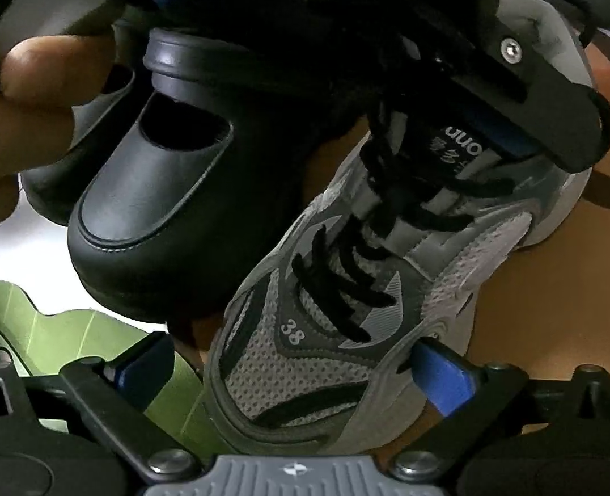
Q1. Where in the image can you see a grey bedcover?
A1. not in frame

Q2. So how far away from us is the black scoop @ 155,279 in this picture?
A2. not in frame

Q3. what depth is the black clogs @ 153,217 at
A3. 20.1 cm

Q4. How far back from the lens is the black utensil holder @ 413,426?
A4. black utensil holder not visible

